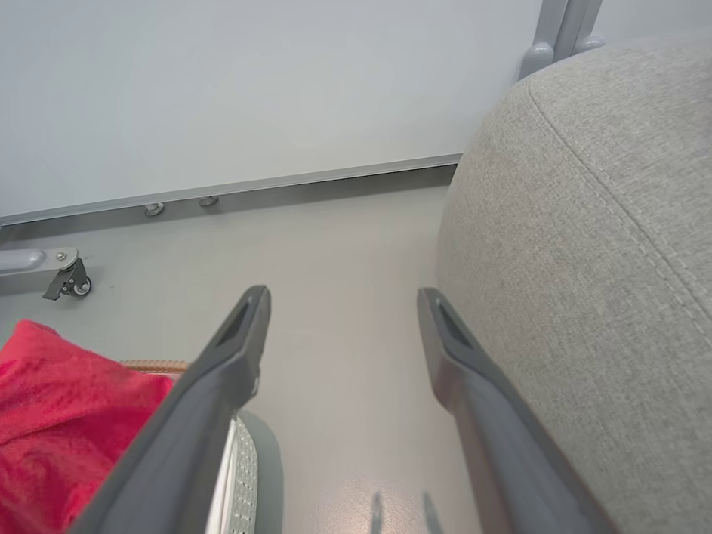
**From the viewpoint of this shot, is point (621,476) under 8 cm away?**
no

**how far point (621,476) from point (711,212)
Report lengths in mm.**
115 mm

